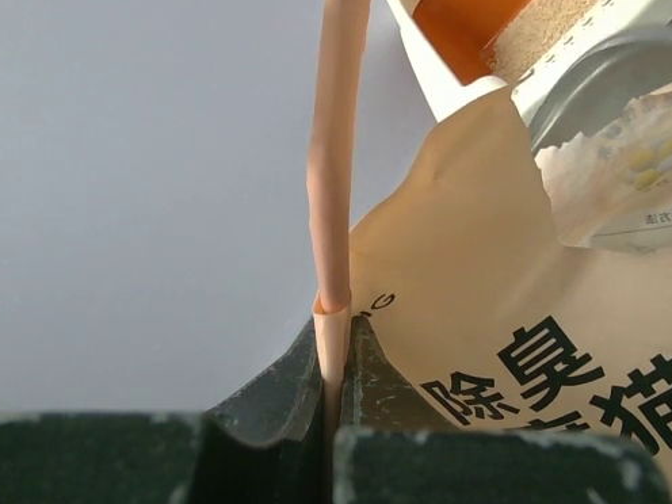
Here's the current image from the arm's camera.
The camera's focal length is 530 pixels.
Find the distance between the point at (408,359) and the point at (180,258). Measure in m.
0.601 m
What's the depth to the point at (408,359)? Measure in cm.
14.1 cm
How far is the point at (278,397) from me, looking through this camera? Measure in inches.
3.4 in
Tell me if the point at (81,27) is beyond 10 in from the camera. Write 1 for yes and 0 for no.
1
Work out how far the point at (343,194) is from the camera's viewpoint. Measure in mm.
94 mm
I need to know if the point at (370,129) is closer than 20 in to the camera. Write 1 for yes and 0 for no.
0
